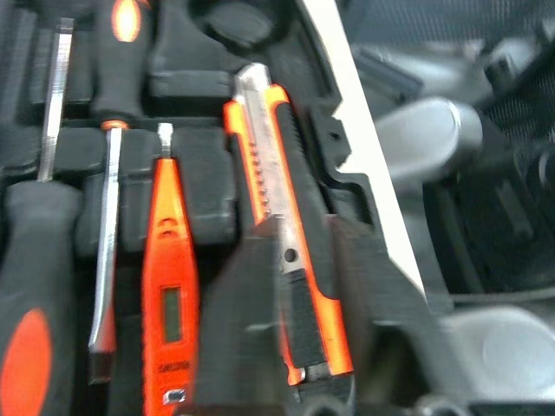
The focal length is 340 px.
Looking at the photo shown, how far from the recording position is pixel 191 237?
4.95 inches

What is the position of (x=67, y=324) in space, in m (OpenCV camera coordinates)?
(-0.064, 0.035, 0.103)

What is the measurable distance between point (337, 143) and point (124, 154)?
0.281ft

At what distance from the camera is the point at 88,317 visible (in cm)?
11.4

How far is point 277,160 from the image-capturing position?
0.135 meters

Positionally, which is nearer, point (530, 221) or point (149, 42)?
point (149, 42)

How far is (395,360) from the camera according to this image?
6.4cm

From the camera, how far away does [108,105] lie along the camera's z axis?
0.140m

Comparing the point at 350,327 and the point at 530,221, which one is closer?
the point at 350,327

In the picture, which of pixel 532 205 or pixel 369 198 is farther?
pixel 532 205

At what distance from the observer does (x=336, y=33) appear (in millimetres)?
217

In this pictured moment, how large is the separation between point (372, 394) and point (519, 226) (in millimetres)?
312

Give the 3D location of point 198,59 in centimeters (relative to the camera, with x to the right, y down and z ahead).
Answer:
(-3.7, -7.1, 16.1)

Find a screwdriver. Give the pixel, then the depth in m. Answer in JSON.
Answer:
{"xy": [107, 250], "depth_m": 0.116}

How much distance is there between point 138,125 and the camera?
145 mm

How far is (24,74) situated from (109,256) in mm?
90

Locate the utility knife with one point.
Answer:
(279, 213)

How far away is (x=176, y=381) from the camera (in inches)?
3.98

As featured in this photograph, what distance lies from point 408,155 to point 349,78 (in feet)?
0.625

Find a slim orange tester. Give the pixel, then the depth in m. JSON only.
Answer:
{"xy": [166, 285], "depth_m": 0.112}
